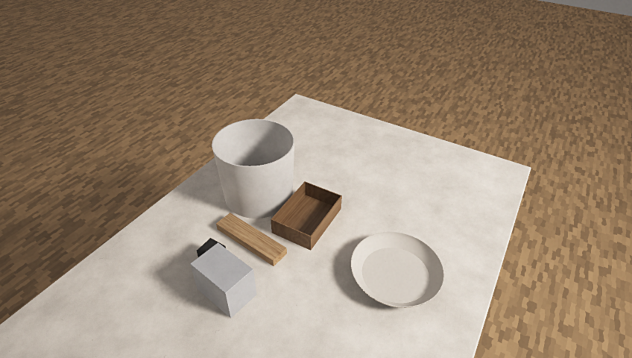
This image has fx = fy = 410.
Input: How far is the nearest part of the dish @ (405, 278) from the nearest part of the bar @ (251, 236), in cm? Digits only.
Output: 10.4
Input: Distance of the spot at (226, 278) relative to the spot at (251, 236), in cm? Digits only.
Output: 12.4
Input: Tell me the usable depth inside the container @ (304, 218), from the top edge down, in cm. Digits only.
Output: 3.2
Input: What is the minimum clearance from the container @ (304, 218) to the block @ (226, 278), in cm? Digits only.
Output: 10.1
